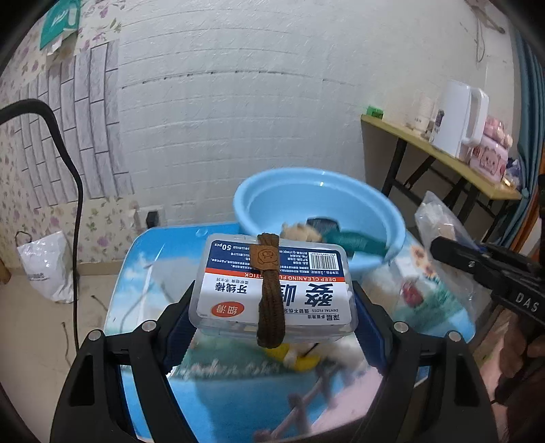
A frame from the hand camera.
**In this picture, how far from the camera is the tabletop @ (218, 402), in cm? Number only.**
15.1

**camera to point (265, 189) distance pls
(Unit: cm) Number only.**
35.6

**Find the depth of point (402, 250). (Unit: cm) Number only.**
36.6

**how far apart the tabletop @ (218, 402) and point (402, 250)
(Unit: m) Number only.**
0.405

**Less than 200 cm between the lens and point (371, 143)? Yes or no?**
Yes.

